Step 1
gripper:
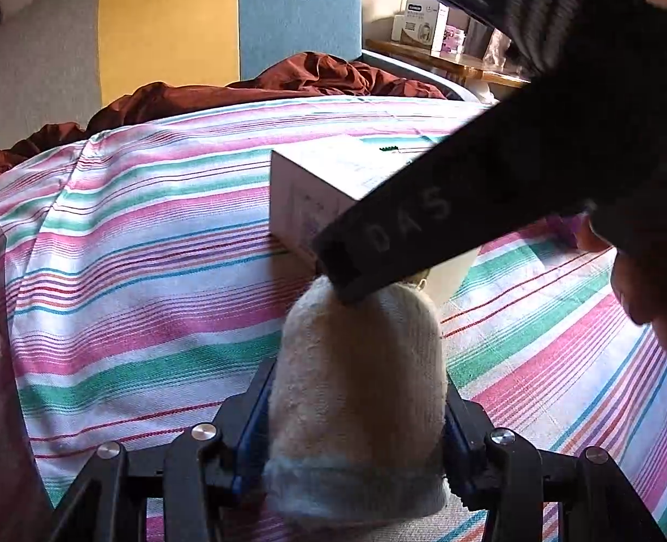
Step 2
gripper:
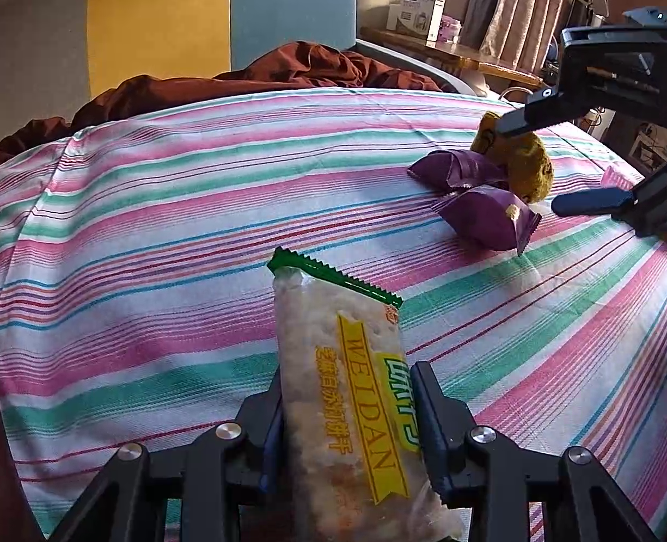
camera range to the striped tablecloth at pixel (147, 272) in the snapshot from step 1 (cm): 15.3
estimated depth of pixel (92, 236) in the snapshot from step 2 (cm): 16.4
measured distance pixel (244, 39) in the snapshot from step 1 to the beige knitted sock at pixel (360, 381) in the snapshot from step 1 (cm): 92.7
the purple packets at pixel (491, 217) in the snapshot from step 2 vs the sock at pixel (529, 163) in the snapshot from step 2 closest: purple packets
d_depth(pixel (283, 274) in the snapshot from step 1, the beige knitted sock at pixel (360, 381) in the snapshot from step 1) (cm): 8.2
